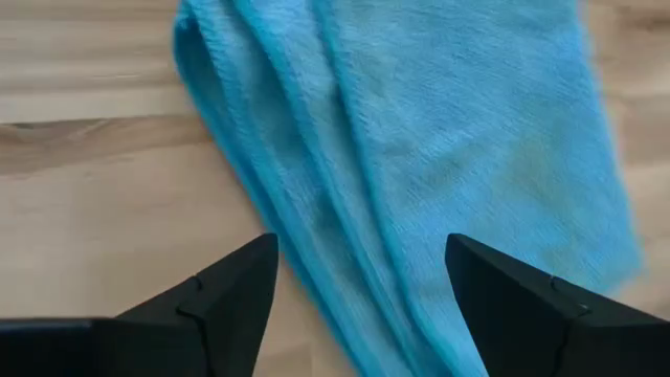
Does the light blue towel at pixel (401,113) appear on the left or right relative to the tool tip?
Right.
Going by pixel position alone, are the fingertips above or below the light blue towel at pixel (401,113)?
Below.
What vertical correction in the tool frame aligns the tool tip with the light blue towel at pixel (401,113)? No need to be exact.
Up 4 centimetres.
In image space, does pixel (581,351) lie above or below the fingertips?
Below.
